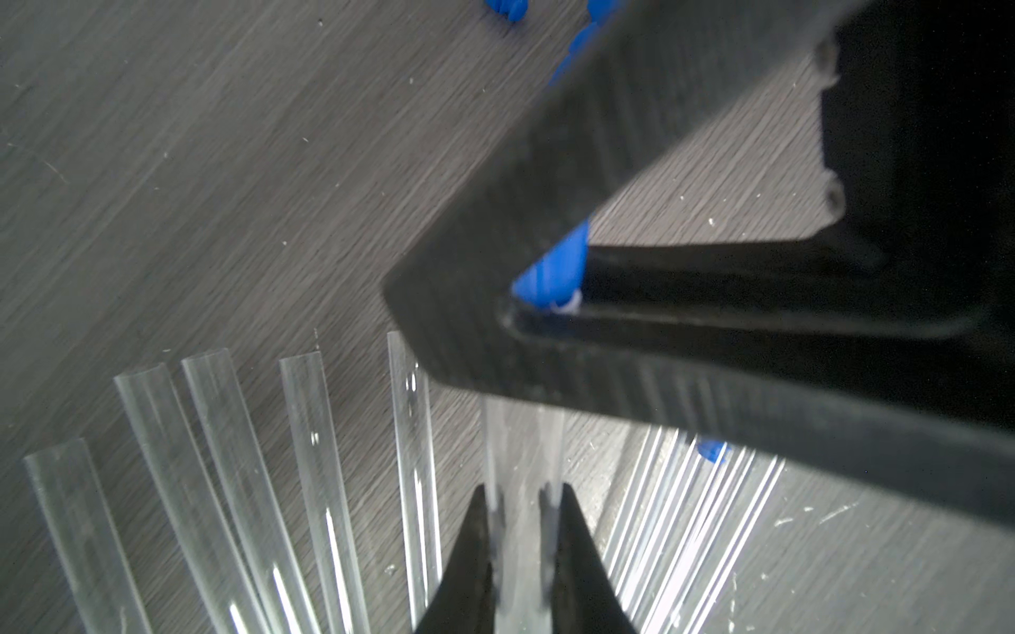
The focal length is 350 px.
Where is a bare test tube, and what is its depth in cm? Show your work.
Pixel: (209, 371)
Edge pixels: (229, 504), (272, 489)
Apparent size = √((272 - 229)² + (504 - 489)²) = 46 px
Actual size ≈ 1.9 cm
Depth = focal length × actual size / apparent size = 350 × 1.9 / 46 = 14.5 cm
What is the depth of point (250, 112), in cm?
15.5
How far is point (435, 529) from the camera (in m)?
0.159
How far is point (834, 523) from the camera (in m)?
0.169
